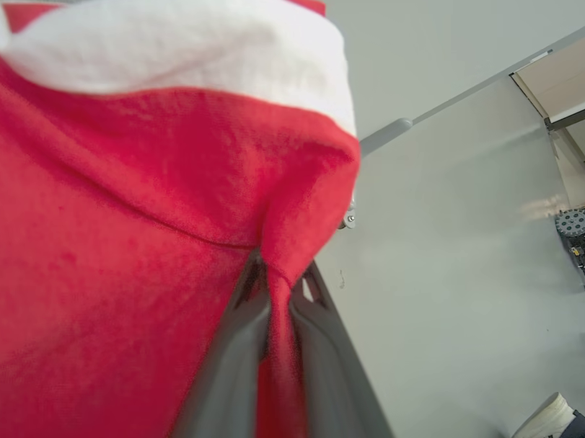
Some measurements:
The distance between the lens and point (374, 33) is 23.6 in.
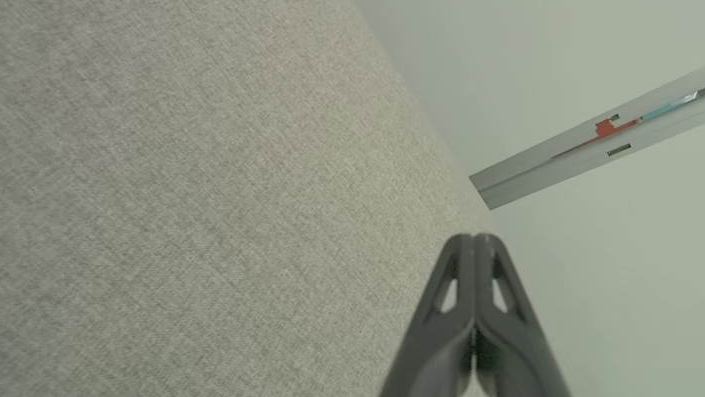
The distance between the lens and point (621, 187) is 27.7 in.
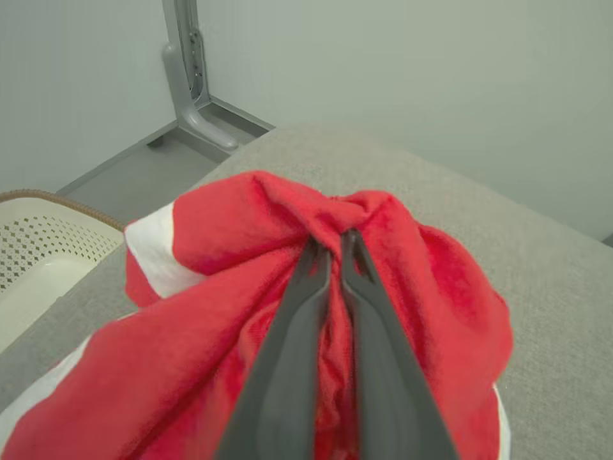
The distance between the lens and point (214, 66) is 29.7 in.
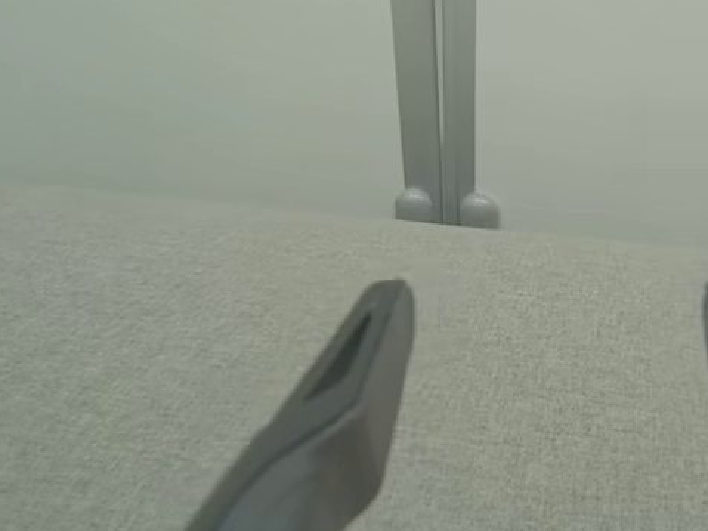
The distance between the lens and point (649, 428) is 11.0 in.
